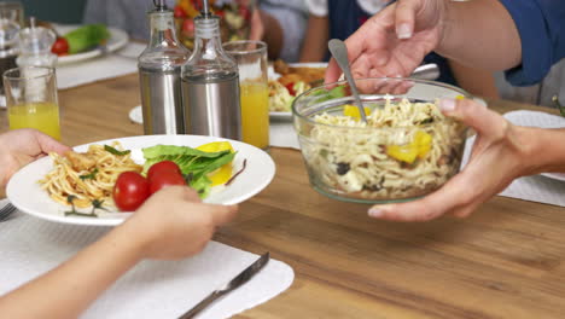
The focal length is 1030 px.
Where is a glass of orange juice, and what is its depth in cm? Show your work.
Pixel: (252, 90)
Edge pixels: (246, 40), (260, 148)
Apparent size = sqrt((260 - 246)^2 + (148 - 40)^2) = 109 px
Physical size: about 13.8 cm
Depth = focal length * physical size / apparent size = 1030 * 13.8 / 109 = 130.4 cm
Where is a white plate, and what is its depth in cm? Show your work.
Pixel: (219, 193)
Edge pixels: (6, 193), (274, 164)
Apparent size = sqrt((274 - 6)^2 + (193 - 164)^2) = 270 px
Physical size: about 27.2 cm
Depth = focal length * physical size / apparent size = 1030 * 27.2 / 270 = 103.8 cm
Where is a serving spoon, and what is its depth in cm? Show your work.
Pixel: (347, 71)
Edge pixels: (333, 39), (366, 122)
Apparent size = sqrt((366 - 333)^2 + (122 - 39)^2) = 89 px
Physical size: about 10.3 cm
Depth = focal length * physical size / apparent size = 1030 * 10.3 / 89 = 119.2 cm
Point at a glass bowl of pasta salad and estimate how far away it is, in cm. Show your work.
Pixel: (379, 141)
Edge pixels: (298, 139), (465, 139)
Apparent size = 465 - 298 = 167 px
Physical size: about 16.2 cm
Depth = focal length * physical size / apparent size = 1030 * 16.2 / 167 = 99.9 cm
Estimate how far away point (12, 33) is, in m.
1.70
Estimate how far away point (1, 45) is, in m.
1.69
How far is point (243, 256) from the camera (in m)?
1.04
